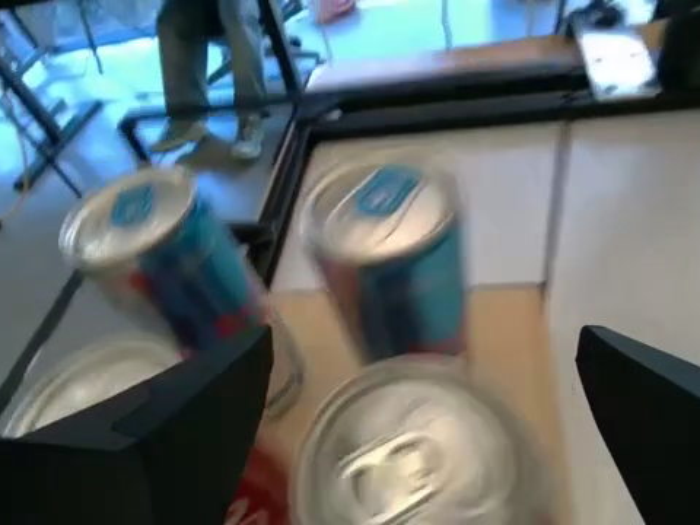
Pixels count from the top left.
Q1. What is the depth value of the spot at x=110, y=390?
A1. 134 mm

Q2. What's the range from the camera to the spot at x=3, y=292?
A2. 1803 mm

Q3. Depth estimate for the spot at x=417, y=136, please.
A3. 465 mm

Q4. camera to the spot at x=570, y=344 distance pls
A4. 287 mm

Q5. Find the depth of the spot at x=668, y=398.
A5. 73 mm

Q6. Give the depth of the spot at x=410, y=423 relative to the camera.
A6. 110 mm

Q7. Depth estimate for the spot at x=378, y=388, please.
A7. 117 mm

